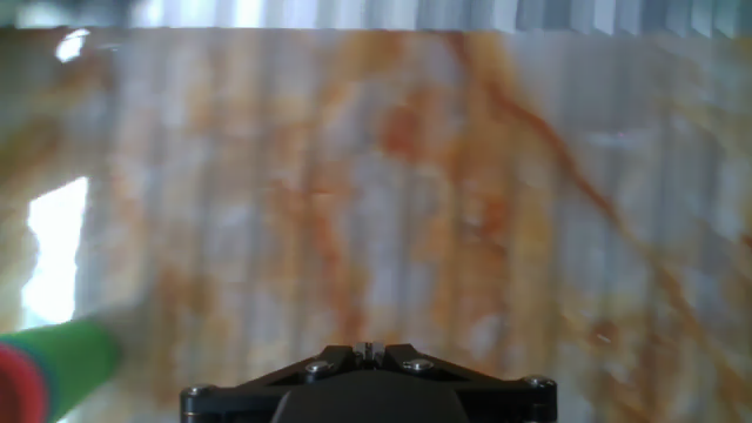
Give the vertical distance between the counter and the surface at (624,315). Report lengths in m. Its height is 0.000m.
